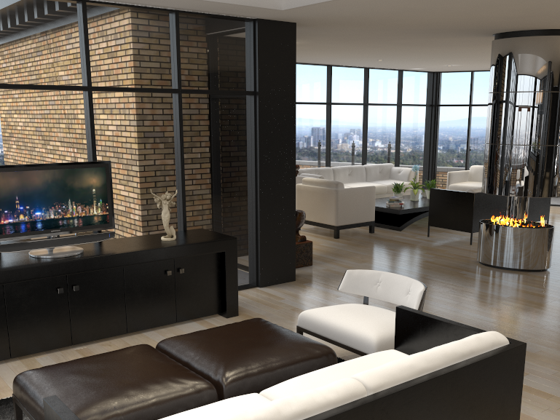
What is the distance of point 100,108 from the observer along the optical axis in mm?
5744

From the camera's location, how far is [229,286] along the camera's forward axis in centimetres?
581

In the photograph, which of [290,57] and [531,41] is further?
[531,41]

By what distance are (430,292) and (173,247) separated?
9.24ft

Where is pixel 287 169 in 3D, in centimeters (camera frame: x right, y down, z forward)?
(8, -43, 693)

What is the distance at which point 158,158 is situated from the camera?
20.1 ft

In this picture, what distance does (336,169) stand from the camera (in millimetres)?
12375

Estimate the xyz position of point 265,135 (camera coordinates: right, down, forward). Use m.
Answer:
(-0.15, -0.76, 6.71)

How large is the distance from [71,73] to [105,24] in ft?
1.74

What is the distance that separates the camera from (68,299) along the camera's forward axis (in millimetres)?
5014

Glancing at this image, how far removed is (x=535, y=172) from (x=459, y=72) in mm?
7126

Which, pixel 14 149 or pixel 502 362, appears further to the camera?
pixel 14 149

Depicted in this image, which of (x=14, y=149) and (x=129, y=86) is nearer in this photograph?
(x=14, y=149)

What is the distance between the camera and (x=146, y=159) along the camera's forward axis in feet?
19.8

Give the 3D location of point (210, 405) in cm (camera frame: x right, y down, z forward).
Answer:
(-32, 90, 290)

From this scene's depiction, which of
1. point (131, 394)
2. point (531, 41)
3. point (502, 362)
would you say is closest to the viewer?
point (502, 362)

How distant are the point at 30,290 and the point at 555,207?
11.0 meters

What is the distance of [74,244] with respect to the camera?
5.22 metres

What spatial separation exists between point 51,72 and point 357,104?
8.24 meters

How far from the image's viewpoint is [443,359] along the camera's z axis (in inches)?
108

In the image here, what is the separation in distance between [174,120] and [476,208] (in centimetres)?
488

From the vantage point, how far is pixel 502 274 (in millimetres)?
7469

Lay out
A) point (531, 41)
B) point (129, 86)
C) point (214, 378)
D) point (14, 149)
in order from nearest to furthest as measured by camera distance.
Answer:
point (214, 378) < point (14, 149) < point (129, 86) < point (531, 41)
